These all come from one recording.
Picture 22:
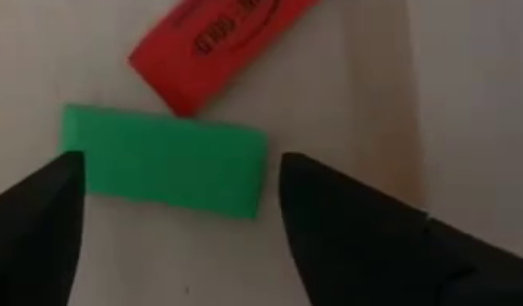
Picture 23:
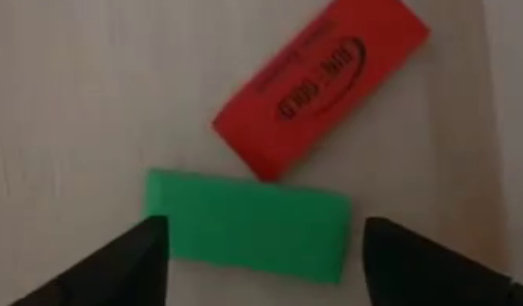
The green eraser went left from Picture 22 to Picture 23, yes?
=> no
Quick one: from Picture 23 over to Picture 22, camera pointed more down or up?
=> down
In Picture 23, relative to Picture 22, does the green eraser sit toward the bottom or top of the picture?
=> bottom
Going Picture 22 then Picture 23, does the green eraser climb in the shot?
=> no
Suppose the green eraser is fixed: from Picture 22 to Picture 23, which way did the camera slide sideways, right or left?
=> left
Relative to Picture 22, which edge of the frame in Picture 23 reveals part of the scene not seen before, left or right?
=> left
